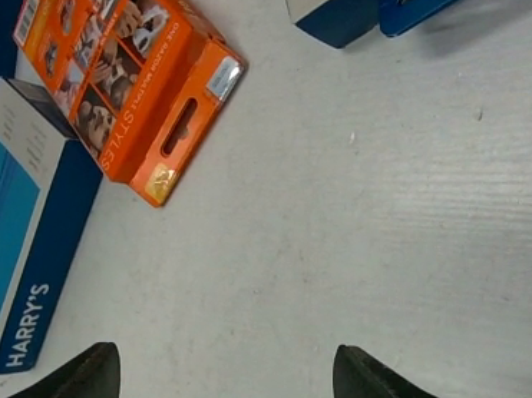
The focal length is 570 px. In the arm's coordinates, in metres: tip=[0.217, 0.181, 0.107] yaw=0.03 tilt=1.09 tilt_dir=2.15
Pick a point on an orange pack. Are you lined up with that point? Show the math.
Orange pack: at (141, 72)
Where the gripper would land, going straight down: (410, 323)
Gap right in the image ≈ -0.140 m
Gap up in the image ≈ 0.127 m
Image right, in the arm's axes = (cos(yaw), sin(yaw)) = (cos(0.03), sin(0.03)) = (1.000, 0.030)
Image up, in the arm's axes = (-sin(yaw), cos(yaw)) = (-0.030, 1.000)
Move = gap right × image right + gap up × image up = -0.140 × (1.000, 0.030) + 0.127 × (-0.030, 1.000) = (-0.144, 0.123) m
New position = tip + move = (0.217, 0.181) + (-0.144, 0.123) = (0.073, 0.304) m
Length of the move = √((-0.144)² + 0.123²) = 0.189 m
Lined up (within 0.02 m)? 0.189 ≥ 0.02, so no
